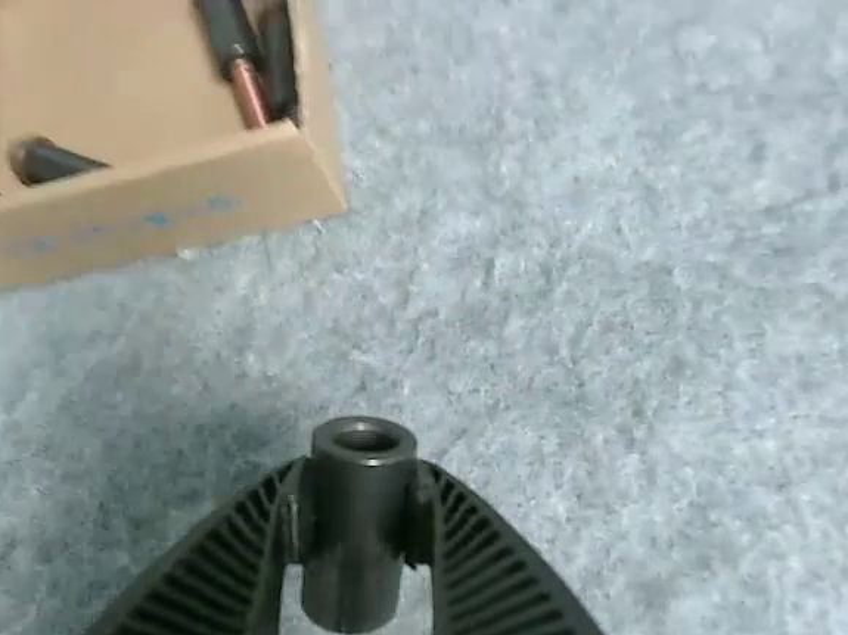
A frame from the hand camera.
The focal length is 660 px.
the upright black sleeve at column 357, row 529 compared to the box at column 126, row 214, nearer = upright black sleeve
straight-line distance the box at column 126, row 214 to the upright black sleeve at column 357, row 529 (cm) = 15
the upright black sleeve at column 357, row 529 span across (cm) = 2
